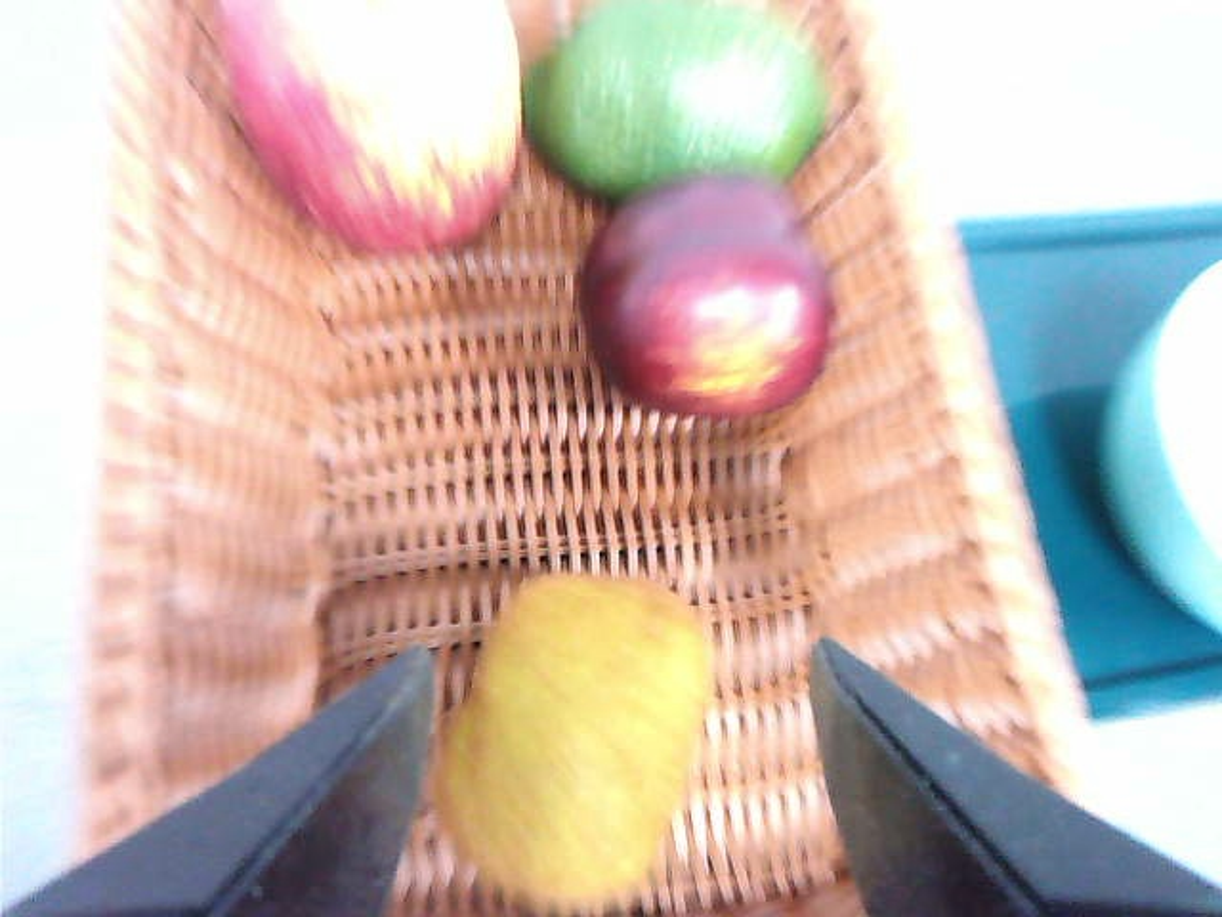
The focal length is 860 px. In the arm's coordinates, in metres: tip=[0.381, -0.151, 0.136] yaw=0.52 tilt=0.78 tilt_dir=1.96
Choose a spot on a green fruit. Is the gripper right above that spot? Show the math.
Green fruit: at (663, 90)
Spot straight below the gripper: (594, 720)
Gap right in the picture ≈ 0.015 m
Gap up in the picture ≈ 0.155 m
Picture right, in the arm's axes = (cos(yaw), sin(yaw)) = (cos(0.52), sin(0.52)) = (0.868, 0.497)
Picture up, in the arm's axes = (-sin(yaw), cos(yaw)) = (-0.497, 0.868)
Move = gap right · picture right + gap up · picture up = 0.015 · (0.868, 0.497) + 0.155 · (-0.497, 0.868) = (-0.064, 0.142) m
Target = tip + move = (0.381, -0.151) + (-0.064, 0.142) = (0.317, -0.009) m
Distance to move = √((-0.064)² + 0.142²) = 0.156 m
Lined up (within 0.02 m)? 0.156 ≥ 0.02, so no
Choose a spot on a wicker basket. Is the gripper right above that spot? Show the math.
Wicker basket: at (354, 444)
Spot straight below the gripper: (594, 720)
Gap right in the picture ≈ -0.063 m
Gap up in the picture ≈ 0.077 m
Picture right, in the arm's axes = (cos(yaw), sin(yaw)) = (cos(0.52), sin(0.52)) = (0.868, 0.497)
Picture up, in the arm's axes = (-sin(yaw), cos(yaw)) = (-0.497, 0.868)
Move = gap right · picture right + gap up · picture up = -0.063 · (0.868, 0.497) + 0.077 · (-0.497, 0.868) = (-0.093, 0.036) m
Target = tip + move = (0.381, -0.151) + (-0.093, 0.036) = (0.288, -0.115) m
Distance to move = √((-0.093)² + 0.036²) = 0.100 m
Lined up (within 0.02 m)? 0.100 ≥ 0.02, so no
